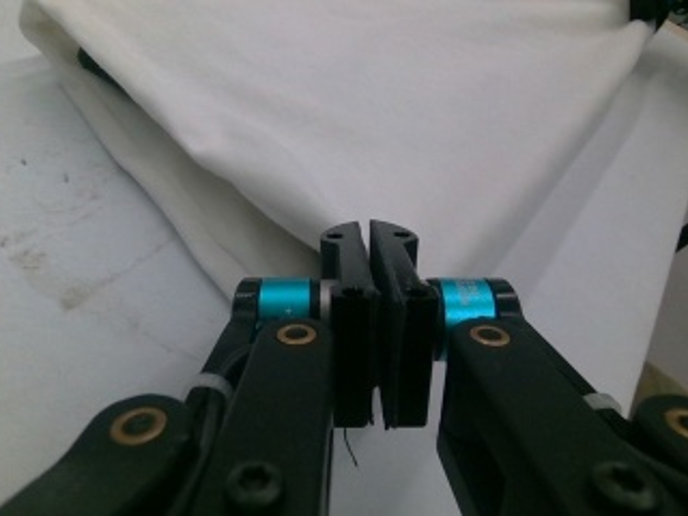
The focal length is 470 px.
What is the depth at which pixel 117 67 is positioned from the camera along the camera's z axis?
149 millimetres

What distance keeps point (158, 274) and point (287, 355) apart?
79 millimetres

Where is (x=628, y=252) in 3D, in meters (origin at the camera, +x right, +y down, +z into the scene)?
(0.118, -0.002, 0.199)

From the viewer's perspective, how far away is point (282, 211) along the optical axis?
4.88 inches

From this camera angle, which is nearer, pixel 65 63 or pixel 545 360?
pixel 545 360

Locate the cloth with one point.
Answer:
(383, 106)

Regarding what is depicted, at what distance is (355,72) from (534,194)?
95 mm

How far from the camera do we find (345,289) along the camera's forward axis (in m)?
0.09

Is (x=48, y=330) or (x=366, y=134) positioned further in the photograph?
(x=366, y=134)

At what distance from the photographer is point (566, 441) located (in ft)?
0.18

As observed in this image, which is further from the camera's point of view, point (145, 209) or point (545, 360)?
point (145, 209)

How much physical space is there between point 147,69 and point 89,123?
0.03m

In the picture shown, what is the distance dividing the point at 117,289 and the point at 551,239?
0.523 feet

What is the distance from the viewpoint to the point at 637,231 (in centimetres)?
21.0

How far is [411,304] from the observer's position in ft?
0.27

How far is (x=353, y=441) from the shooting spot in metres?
0.12

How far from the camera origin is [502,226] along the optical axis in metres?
0.18

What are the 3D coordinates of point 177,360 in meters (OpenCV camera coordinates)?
(-0.043, 0.027, 0.119)
